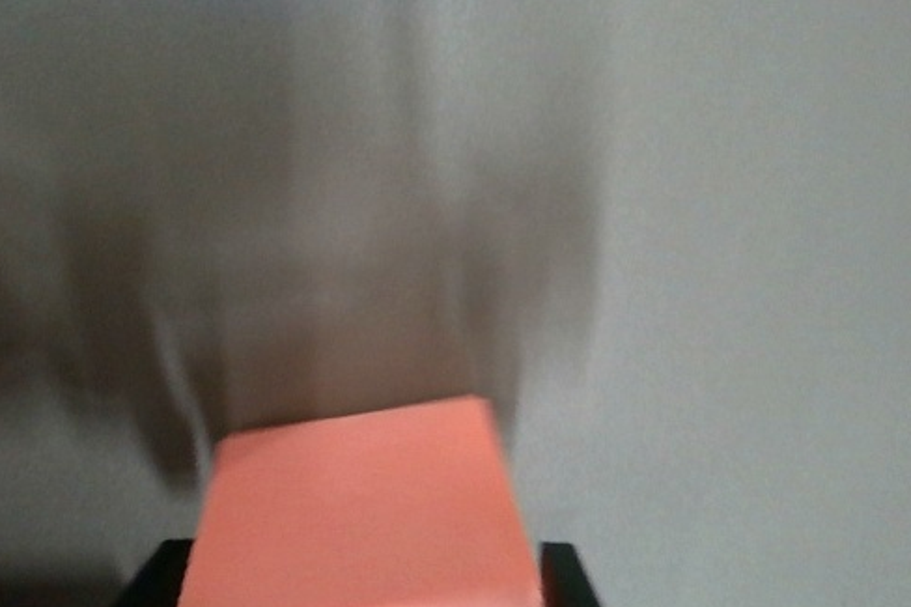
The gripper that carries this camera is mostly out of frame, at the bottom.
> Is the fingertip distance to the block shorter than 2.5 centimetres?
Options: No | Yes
No
